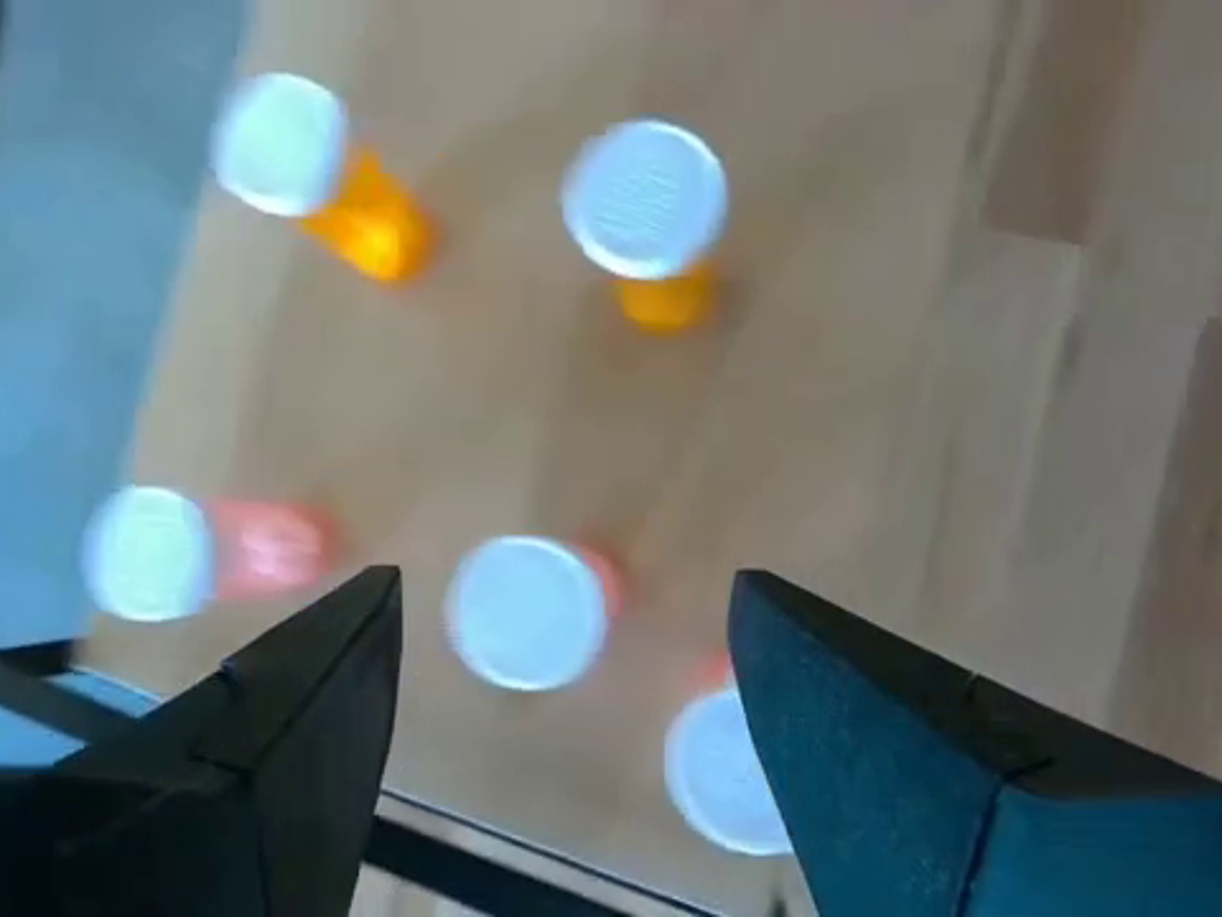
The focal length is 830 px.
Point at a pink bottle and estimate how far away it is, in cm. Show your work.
Pixel: (528, 612)
Opposite edges: (533, 536), (533, 691)
Size in pixels = 691 − 536 = 155 px
True size ≈ 2.7 cm
Distance from the camera = focal length × true size ÷ size in pixels = 830 × 2.7 ÷ 155 = 14.5 cm
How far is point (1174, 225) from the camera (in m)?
0.304
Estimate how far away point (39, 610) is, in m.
1.342
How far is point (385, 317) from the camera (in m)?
0.219
